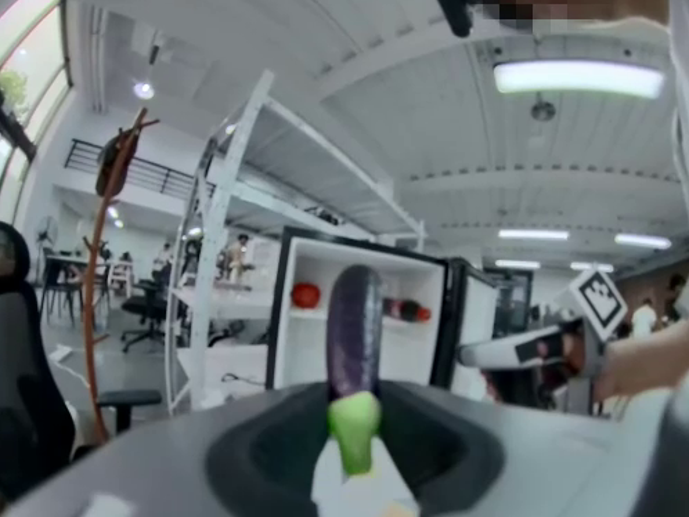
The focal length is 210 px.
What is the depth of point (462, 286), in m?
0.474
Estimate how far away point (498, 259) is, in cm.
495.8
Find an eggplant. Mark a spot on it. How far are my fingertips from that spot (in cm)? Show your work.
Where the fingertips would meet: at (364, 374), depth ≈ 11.0 cm
Eggplant: at (356, 408), depth ≈ 9.4 cm
Ahead = object depth - fingertip depth = 9.4 - 11.0 = -1.6 cm
Right of the fingertips ≈ -0.5 cm
Down from the fingertips ≈ 1.1 cm
Total distance = sqrt(ahead^2 + right^2 + down^2) = sqrt((-1.6)^2 + (-0.5)^2 + 1.1^2) = 2.0 cm
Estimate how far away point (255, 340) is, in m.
1.477
